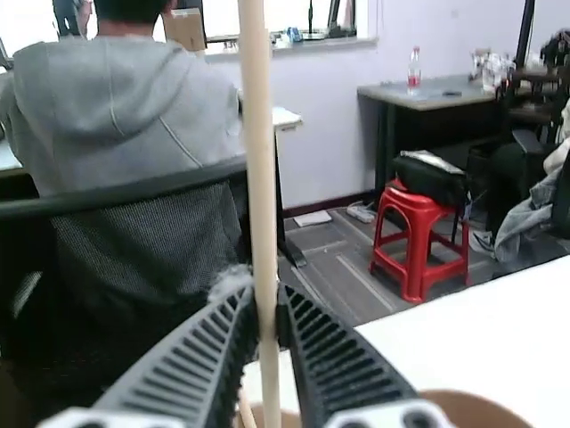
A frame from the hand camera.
In camera coordinates, the spot at (354, 300) has a depth of 1.68 metres.
From where the picture was taken, the spot at (355, 325) is about 1.54 metres away.
Relative to the camera, the spot at (226, 237) sits at a depth of 0.69 metres.
The distance from the camera to the spot at (305, 283) is 1.81 metres.
From where the picture was taken, the spot at (200, 386) is about 0.09 metres away.
